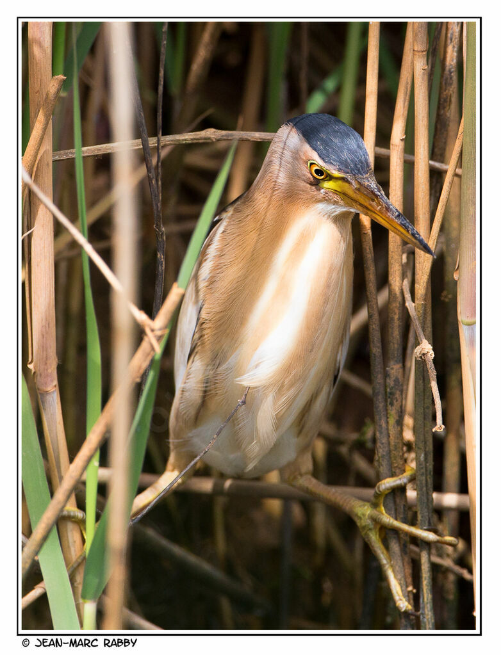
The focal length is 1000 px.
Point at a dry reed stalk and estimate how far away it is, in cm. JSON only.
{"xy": [121, 320], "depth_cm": 33.5}
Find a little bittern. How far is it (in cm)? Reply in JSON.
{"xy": [278, 318], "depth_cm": 45.3}
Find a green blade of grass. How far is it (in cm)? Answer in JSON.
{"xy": [88, 319], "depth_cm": 37.6}
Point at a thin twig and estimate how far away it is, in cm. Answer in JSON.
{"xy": [426, 319], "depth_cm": 42.4}
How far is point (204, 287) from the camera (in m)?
0.474
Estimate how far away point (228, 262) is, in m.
0.462
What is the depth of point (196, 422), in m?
0.504
